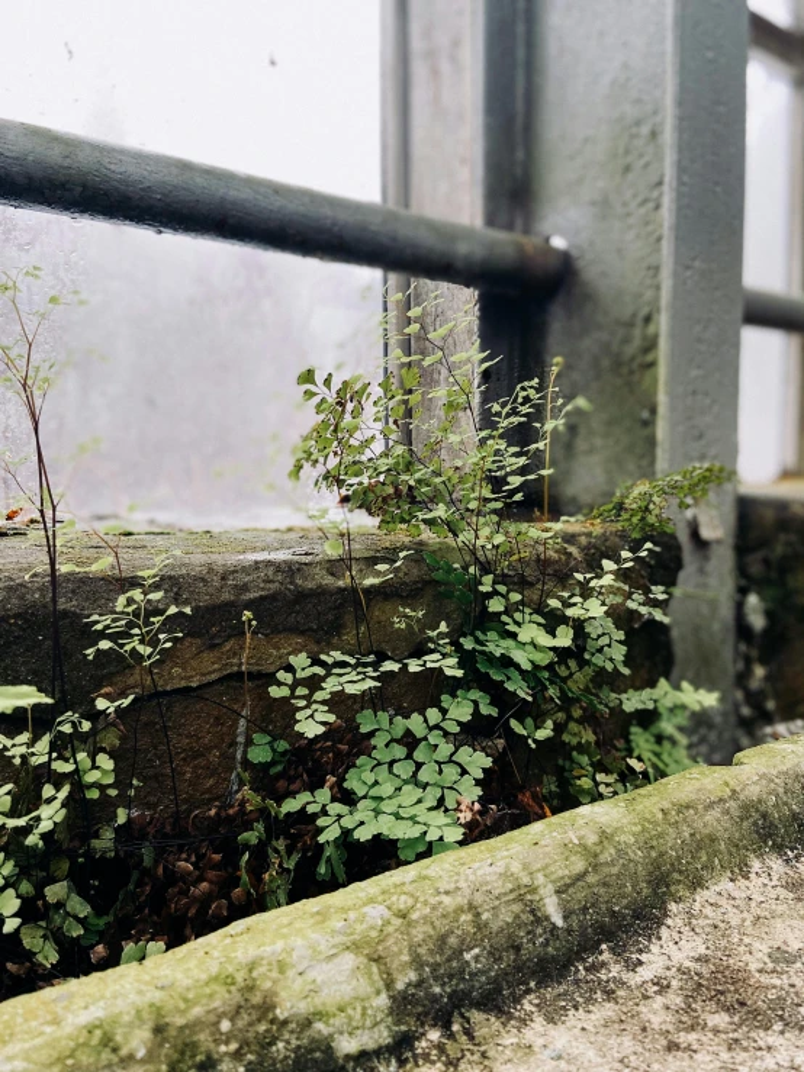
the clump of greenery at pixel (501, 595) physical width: 286mm
